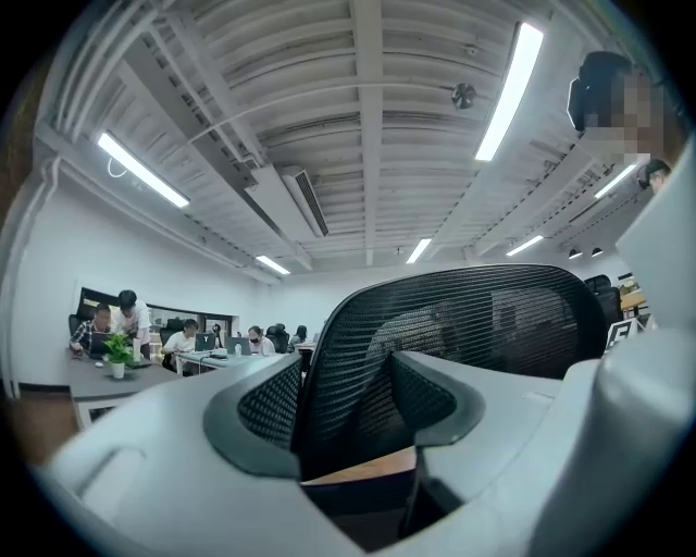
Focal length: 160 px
pixel <378, 206> depth from viewpoint: 2.7 m
depth reading for pixel <450, 137>: 1.4 m
camera-to-pixel <369, 135> distance: 1.3 m
depth gap pixel <333, 265> vs pixel <214, 210>: 2.4 m
pixel <255, 212> range from camera: 2.2 m
depth reading for pixel <394, 273>: 4.5 m
